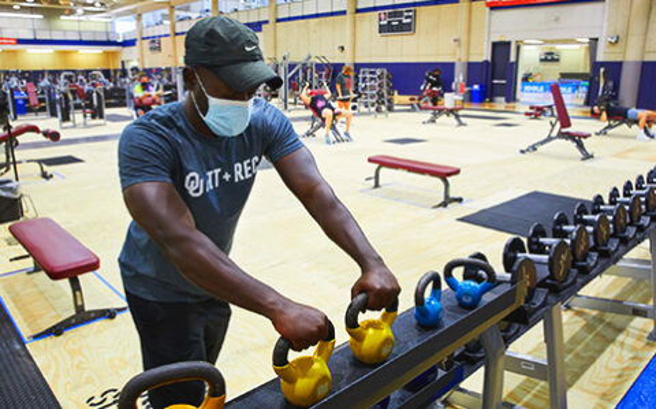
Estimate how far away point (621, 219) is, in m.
2.71
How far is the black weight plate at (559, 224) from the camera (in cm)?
259.2
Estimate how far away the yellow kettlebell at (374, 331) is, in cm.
122.3
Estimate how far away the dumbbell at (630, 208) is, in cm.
291.8
